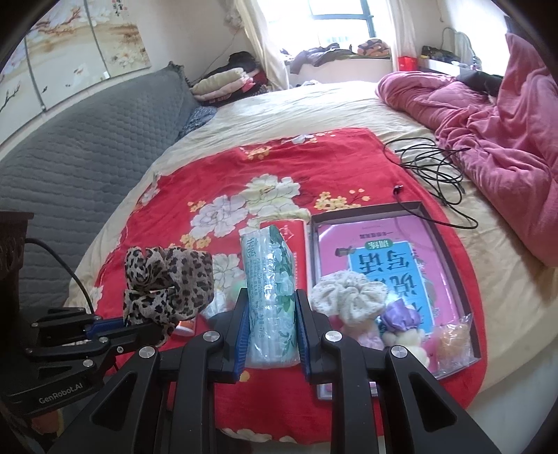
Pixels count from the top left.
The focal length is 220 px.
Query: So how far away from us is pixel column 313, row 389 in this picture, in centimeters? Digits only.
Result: 22.3
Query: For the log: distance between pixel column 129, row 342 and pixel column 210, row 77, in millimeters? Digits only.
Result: 2137
